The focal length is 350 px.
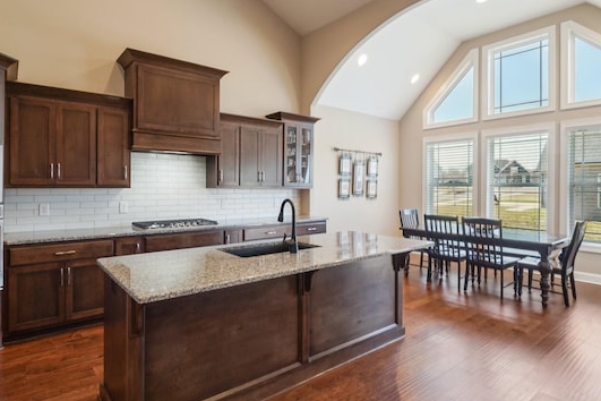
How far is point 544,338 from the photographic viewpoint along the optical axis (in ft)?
11.1

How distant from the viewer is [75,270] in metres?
3.14

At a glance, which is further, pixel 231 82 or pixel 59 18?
pixel 231 82

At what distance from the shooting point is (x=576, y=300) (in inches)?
178

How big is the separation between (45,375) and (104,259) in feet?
3.54

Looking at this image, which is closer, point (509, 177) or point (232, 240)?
point (232, 240)

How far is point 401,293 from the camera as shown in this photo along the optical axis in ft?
10.9

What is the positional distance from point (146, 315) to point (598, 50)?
22.1 feet

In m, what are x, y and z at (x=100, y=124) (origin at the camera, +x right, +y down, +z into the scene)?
(-2.05, -0.78, 3.45)

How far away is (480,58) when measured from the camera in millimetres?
6395

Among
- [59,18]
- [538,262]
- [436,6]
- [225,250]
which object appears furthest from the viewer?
[436,6]

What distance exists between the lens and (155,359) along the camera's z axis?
1.85 m

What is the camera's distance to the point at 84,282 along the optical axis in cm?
320

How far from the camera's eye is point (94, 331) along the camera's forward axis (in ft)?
10.6

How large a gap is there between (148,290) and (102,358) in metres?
1.66

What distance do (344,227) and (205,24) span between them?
395cm

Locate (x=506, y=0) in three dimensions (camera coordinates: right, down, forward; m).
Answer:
(2.98, -2.91, 5.29)

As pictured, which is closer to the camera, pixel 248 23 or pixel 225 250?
pixel 225 250

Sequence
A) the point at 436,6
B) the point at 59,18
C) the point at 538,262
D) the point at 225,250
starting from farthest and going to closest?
the point at 436,6 → the point at 538,262 → the point at 59,18 → the point at 225,250

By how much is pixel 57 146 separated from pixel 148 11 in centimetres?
205

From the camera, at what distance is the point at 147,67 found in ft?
12.0

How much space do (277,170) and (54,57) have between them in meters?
2.94

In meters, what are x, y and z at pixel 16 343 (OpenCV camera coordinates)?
(-2.46, 1.24, 2.91)
